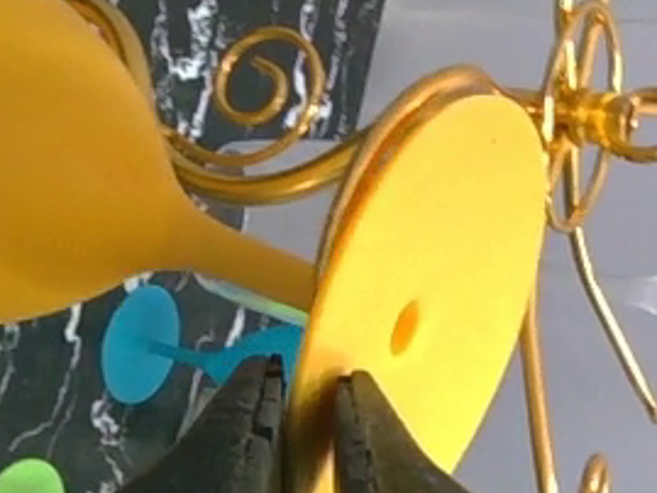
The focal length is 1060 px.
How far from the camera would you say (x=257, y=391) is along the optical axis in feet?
0.42

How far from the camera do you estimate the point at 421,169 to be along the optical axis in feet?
0.47

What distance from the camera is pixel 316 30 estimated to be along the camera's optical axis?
785 millimetres

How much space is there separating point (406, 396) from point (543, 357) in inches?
26.08

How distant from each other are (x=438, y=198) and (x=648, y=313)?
65.8 centimetres

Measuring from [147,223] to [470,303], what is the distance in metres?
0.05

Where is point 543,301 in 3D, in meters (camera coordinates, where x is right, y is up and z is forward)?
(0.164, -0.042, 0.809)

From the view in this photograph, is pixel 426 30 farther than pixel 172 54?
Yes

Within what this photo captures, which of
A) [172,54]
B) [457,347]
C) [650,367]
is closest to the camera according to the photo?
[457,347]

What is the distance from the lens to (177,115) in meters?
0.65

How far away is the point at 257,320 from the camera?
30.16 inches

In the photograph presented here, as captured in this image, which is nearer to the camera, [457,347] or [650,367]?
[457,347]

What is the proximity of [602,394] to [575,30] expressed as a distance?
564 mm

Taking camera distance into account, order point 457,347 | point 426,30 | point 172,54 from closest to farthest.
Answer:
1. point 457,347
2. point 172,54
3. point 426,30

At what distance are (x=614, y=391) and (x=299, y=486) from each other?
673mm

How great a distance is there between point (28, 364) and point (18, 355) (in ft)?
0.04

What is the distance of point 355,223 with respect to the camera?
13.5 cm

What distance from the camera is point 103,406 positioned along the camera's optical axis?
63.4 cm

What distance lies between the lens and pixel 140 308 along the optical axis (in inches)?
25.34

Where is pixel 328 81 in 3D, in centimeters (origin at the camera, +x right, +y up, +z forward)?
(0.0, 12.6, 81.5)

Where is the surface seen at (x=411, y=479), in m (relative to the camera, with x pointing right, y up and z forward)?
(0.008, -0.022, 0.099)

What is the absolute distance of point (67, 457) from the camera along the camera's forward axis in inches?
24.03

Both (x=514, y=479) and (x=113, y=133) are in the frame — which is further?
(x=514, y=479)
